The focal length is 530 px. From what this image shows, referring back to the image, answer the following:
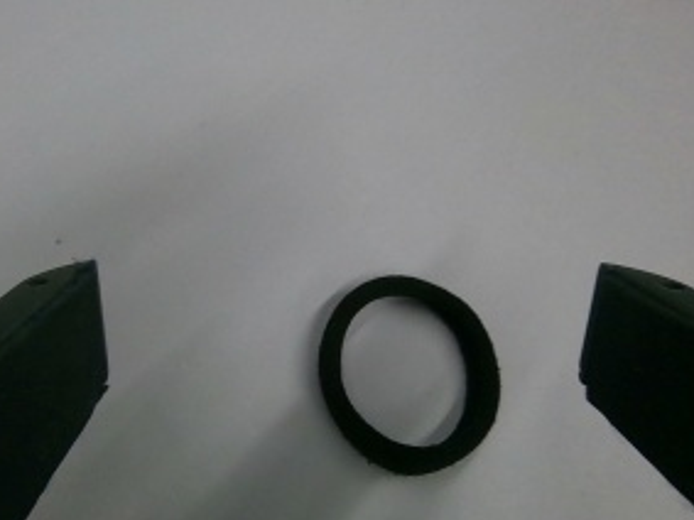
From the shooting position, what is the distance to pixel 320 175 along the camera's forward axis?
159mm

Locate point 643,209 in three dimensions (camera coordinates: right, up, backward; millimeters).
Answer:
(101, 17, -191)

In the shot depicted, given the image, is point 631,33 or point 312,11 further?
point 631,33

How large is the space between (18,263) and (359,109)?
11.0 cm

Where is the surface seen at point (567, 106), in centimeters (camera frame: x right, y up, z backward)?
(8.0, 5.6, -20.2)

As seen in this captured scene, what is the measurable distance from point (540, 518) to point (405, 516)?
1.39 inches

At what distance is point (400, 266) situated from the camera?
15.4 cm

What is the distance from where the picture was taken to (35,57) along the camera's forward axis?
0.482 feet

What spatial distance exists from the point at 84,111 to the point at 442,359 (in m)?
0.121

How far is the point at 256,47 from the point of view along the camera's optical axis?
172 mm

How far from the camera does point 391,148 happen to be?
0.170m

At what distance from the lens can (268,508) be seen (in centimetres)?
11.9

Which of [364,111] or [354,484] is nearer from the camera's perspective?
[354,484]

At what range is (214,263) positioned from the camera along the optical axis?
0.453 ft

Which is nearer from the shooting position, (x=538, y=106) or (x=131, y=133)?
(x=131, y=133)

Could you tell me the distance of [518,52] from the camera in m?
0.207

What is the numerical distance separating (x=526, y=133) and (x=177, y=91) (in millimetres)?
118
